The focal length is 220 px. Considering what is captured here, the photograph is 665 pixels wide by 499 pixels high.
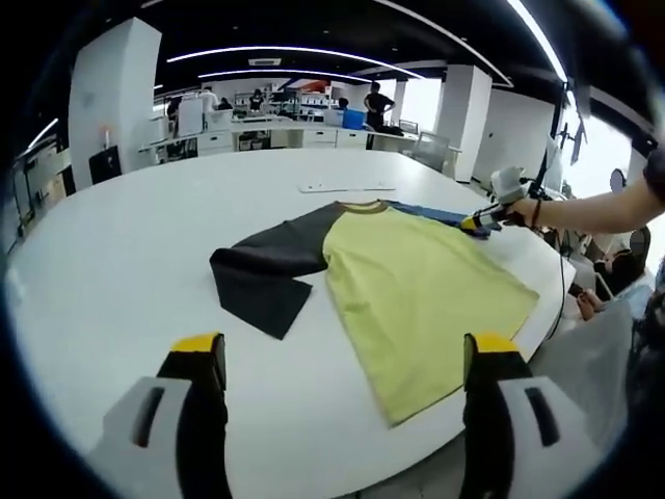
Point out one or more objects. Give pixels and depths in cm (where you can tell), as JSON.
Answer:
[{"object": "thin pale flat strip", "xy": [343, 188], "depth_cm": 59.5}, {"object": "dark grey sleeve", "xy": [265, 276], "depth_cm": 28.2}, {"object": "blue sleeve", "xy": [431, 214], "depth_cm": 52.3}, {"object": "brown collar", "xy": [364, 207], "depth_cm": 49.7}, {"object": "white round table", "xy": [125, 260]}]

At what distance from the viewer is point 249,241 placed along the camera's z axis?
342 mm

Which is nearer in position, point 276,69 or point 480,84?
point 480,84

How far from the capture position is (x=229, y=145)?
1.85 m

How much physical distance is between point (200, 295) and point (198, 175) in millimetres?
588

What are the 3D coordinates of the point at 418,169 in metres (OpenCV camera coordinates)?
(0.358, -0.354, 0.948)

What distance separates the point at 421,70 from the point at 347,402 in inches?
264.64

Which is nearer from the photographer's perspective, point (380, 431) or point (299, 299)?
point (380, 431)

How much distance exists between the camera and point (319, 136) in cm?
223.5

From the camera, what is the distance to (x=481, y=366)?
0.07 meters

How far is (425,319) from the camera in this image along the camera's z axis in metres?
0.25

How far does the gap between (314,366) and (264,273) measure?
0.474 feet

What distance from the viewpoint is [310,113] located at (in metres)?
4.96

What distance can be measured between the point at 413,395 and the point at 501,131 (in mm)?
5570

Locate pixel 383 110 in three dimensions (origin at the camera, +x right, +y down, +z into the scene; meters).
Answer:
(0.813, -2.621, 3.649)

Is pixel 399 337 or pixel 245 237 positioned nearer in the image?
pixel 399 337

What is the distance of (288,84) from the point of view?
5.35 meters

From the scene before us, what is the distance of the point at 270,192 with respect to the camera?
0.53 metres
